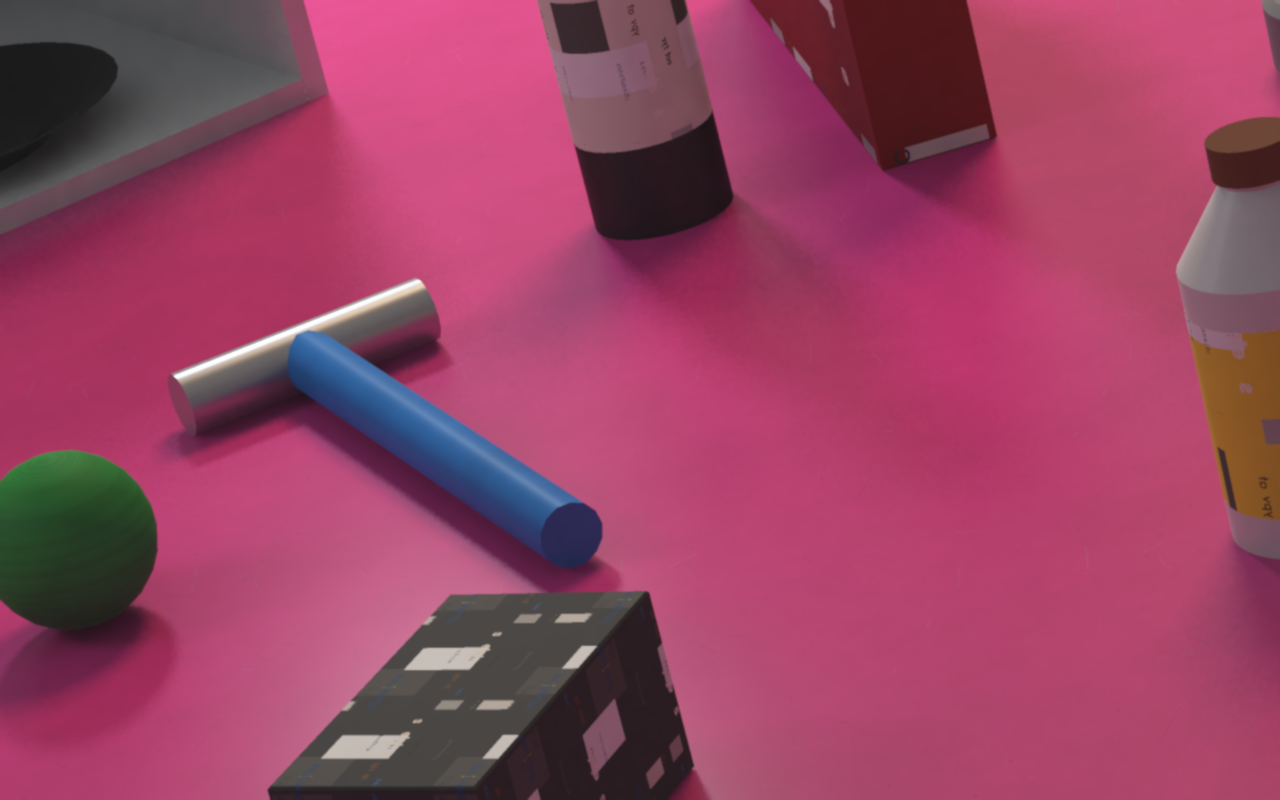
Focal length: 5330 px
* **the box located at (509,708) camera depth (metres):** 1.67
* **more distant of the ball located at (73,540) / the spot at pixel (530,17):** spot at pixel (530,17)
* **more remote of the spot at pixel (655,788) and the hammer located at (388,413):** hammer located at (388,413)
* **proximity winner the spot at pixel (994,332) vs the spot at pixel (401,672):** spot at pixel (401,672)
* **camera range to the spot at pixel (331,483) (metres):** 2.06
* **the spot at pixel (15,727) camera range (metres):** 1.92
